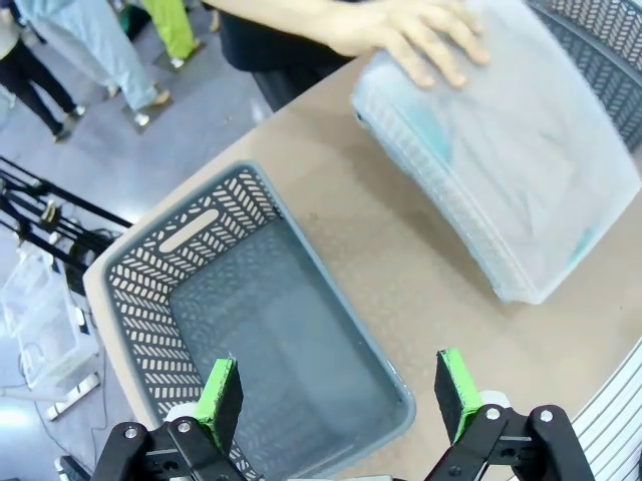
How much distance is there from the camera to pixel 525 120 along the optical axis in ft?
0.975

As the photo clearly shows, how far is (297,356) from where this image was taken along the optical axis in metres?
0.414

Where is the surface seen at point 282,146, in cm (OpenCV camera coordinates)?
(-5.5, -13.8, 52.1)

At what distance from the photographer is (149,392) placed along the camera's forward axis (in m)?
0.317

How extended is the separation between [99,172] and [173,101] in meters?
0.614

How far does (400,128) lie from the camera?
0.308 metres

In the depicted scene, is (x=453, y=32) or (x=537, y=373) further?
(x=537, y=373)

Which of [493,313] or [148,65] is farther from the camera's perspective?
[148,65]

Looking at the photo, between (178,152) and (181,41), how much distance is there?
2.599 ft

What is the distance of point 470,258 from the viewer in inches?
16.00

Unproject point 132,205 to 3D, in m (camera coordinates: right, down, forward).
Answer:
(-0.974, -0.185, 1.729)

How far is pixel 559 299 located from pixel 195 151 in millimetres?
1732

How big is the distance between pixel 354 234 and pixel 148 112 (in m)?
1.993

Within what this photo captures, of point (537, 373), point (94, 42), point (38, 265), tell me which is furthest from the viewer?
point (38, 265)

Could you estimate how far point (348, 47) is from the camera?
1.065ft

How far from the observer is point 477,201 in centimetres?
31.1

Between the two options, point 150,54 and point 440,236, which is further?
point 150,54

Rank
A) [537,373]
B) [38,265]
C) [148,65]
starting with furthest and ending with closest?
1. [148,65]
2. [38,265]
3. [537,373]

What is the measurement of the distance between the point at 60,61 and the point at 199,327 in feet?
12.544

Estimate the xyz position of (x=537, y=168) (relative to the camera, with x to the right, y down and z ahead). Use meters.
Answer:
(0.207, -0.069, 0.302)

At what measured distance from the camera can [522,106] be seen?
0.970 feet

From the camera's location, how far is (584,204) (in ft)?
0.983

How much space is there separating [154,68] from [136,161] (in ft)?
2.568
